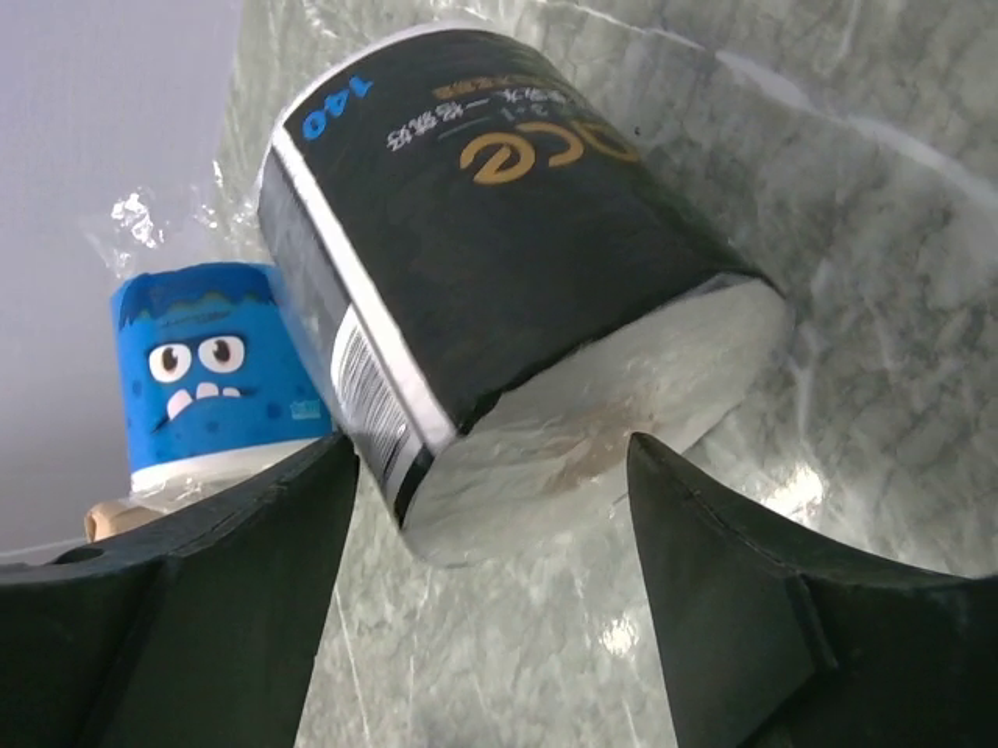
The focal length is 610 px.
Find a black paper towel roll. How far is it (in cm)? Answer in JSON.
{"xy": [515, 304], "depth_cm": 10.3}
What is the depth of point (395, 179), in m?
0.122
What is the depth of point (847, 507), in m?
0.148
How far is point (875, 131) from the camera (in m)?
0.137
